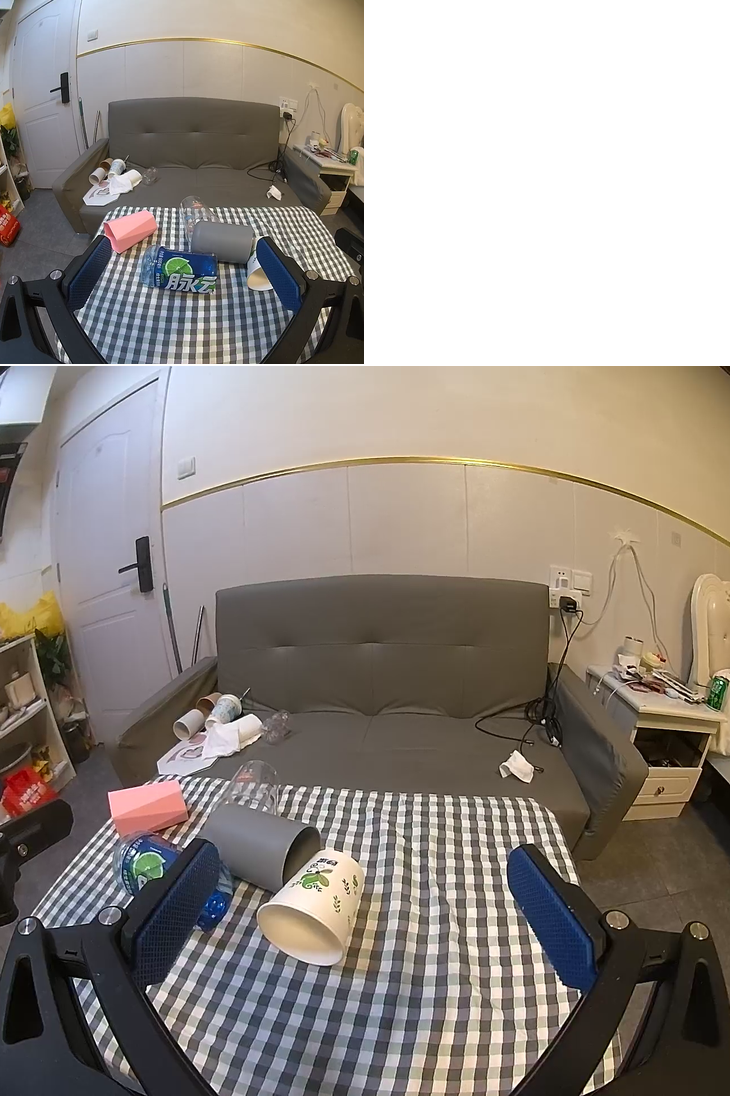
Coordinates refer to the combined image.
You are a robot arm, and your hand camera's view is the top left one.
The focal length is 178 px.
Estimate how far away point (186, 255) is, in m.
0.247
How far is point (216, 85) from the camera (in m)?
1.021
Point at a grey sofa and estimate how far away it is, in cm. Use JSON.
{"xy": [190, 151], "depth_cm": 110.1}
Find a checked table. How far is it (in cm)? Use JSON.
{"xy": [190, 321], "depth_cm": 20.9}
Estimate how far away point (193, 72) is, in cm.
98.2
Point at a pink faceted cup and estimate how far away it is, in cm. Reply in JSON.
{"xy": [131, 230], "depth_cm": 31.1}
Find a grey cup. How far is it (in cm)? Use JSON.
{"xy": [221, 242], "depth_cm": 27.9}
